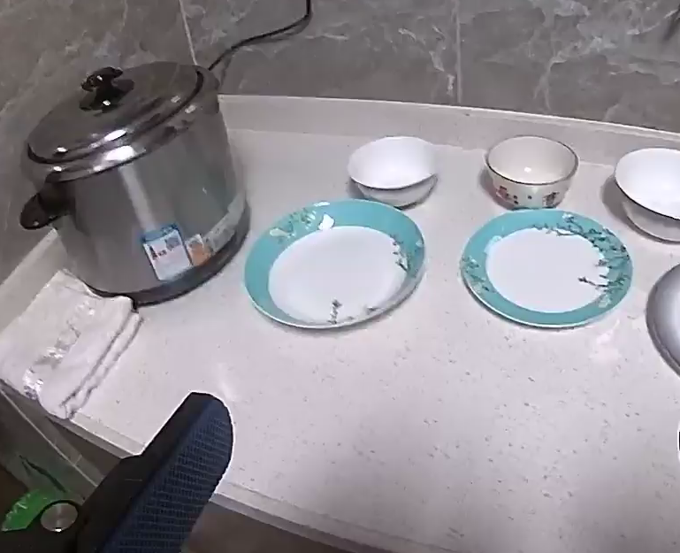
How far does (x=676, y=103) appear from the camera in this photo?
60.5 cm

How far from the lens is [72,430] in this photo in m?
0.562

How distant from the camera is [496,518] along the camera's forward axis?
392 mm

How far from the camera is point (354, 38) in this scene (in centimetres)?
74.7

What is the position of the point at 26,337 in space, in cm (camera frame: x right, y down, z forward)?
(-39.6, 7.8, 59.8)

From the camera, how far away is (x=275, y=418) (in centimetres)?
50.2

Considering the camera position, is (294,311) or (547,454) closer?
(547,454)

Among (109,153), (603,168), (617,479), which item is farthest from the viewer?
(603,168)

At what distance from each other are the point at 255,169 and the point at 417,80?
0.927 ft

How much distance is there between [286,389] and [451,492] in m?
0.188

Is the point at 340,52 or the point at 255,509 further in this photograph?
the point at 340,52

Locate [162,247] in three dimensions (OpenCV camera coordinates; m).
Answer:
(-0.198, -0.030, 0.581)

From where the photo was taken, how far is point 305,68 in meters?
0.816

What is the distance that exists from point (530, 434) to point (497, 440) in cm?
2.9

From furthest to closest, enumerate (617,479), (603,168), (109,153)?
(603,168)
(109,153)
(617,479)

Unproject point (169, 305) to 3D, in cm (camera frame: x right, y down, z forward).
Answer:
(-20.7, 3.6, 63.7)

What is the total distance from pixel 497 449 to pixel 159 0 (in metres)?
0.808

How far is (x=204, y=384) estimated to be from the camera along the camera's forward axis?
545 millimetres

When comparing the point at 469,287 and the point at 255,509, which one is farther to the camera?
the point at 469,287

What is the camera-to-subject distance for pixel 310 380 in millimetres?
529

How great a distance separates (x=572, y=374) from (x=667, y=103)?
1.373ft

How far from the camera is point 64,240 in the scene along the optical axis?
1.930 ft

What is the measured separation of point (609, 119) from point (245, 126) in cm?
60.1
